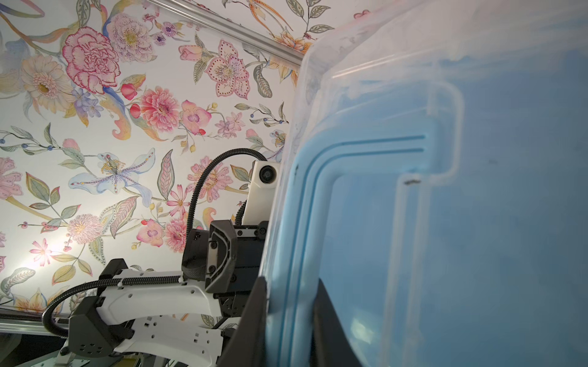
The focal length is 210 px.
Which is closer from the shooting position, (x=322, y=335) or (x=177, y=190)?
(x=322, y=335)

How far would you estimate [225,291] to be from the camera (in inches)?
7.68

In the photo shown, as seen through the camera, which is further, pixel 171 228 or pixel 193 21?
pixel 171 228

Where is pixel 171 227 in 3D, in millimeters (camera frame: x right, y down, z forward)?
(-411, 182, 739)

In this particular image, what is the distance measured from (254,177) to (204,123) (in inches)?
21.36

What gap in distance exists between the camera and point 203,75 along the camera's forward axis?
2.251ft

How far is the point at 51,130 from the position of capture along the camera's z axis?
625mm

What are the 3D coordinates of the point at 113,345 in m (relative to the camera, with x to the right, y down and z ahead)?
(-0.239, 0.224, 0.285)

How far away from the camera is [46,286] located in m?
0.687

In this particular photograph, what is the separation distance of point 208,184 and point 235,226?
53.9 cm

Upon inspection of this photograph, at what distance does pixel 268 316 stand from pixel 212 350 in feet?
1.362

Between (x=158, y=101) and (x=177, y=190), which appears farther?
(x=177, y=190)

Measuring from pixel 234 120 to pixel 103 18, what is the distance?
458 millimetres

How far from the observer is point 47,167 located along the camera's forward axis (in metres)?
0.637

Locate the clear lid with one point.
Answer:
(365, 79)

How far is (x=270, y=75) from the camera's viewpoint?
0.728 m

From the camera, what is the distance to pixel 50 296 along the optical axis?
69.3 cm

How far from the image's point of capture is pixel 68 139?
2.088 ft
